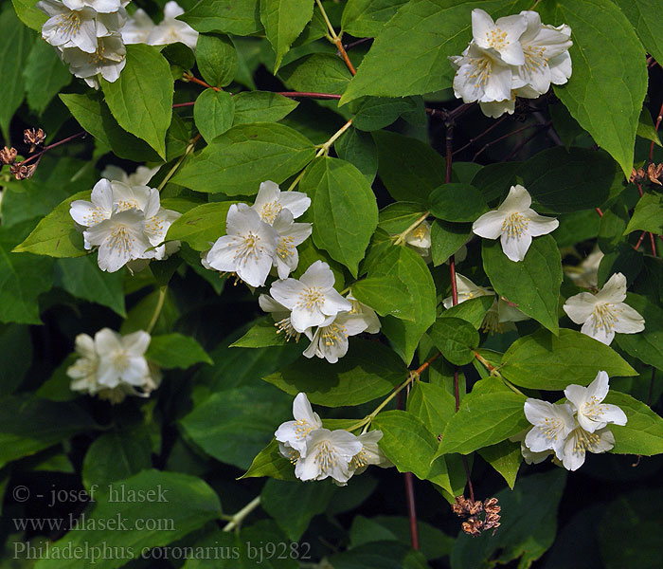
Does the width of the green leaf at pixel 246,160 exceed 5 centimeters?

no

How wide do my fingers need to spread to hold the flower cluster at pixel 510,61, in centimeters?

4.4

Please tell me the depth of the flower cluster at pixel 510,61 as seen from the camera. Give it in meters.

0.347

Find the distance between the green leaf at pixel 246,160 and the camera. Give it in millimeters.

379

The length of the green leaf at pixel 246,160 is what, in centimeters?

5.3

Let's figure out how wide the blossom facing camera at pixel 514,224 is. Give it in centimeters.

3.1

